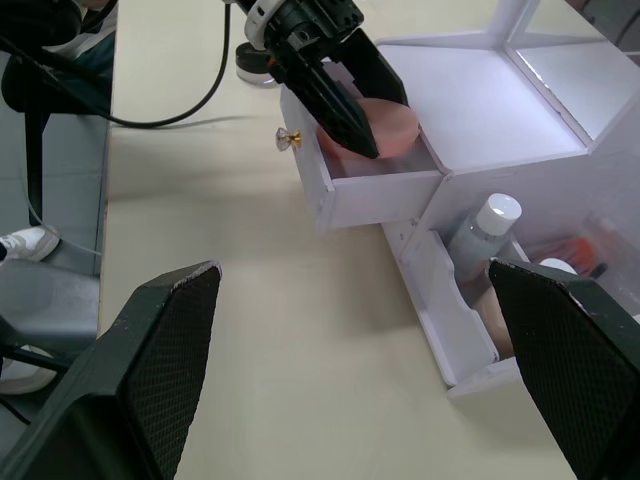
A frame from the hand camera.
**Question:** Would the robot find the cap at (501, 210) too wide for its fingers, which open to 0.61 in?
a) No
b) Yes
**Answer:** b)

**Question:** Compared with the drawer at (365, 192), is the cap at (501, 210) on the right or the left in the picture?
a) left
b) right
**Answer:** b)

